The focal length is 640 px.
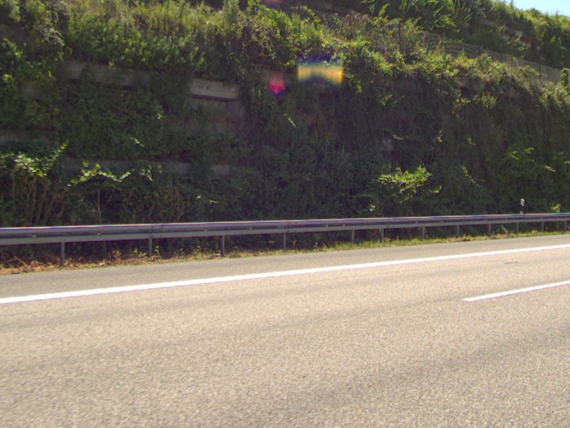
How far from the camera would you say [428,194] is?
2464cm

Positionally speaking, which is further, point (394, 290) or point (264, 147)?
point (264, 147)

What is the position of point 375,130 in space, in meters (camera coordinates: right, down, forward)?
(3.39, -3.01, 23.87)

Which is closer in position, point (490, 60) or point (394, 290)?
point (394, 290)

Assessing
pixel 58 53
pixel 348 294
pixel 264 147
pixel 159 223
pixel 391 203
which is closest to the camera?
pixel 348 294

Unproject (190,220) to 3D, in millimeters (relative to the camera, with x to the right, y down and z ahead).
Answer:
(-2571, 158, 17384)

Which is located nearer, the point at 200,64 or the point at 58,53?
the point at 58,53

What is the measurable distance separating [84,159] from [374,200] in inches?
384

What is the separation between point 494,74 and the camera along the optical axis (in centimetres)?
2983

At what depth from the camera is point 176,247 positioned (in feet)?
54.8

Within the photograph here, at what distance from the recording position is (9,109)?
1503cm

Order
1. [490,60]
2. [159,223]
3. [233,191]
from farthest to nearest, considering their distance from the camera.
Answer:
[490,60] > [233,191] > [159,223]

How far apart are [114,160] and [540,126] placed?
75.7 feet

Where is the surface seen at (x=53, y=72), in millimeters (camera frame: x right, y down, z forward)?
(-5847, -3442, 16000)

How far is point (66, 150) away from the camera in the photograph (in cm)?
1591

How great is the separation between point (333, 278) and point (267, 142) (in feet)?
33.4

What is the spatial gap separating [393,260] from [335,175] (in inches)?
324

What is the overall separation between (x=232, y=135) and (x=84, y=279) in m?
9.37

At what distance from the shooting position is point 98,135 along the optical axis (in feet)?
54.5

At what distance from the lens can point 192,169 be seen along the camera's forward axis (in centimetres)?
1805

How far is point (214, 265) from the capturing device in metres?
12.9

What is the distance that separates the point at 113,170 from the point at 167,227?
268 centimetres

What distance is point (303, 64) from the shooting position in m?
21.5
